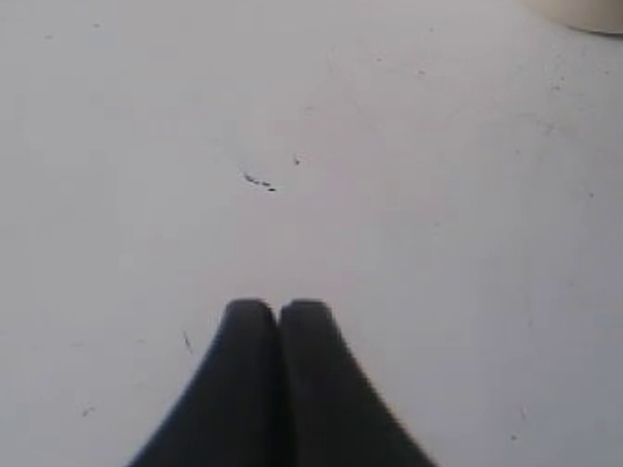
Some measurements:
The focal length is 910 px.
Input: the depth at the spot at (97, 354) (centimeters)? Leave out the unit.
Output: 29
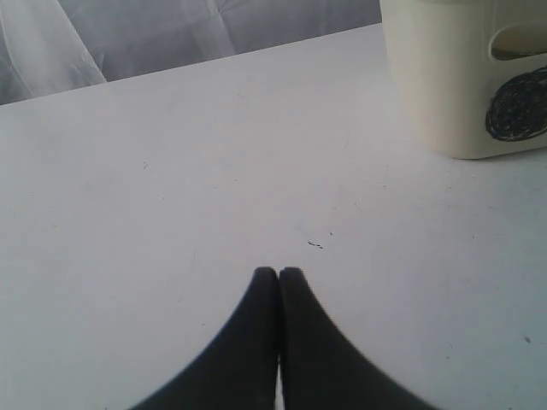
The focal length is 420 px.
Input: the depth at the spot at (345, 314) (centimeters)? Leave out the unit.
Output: 28
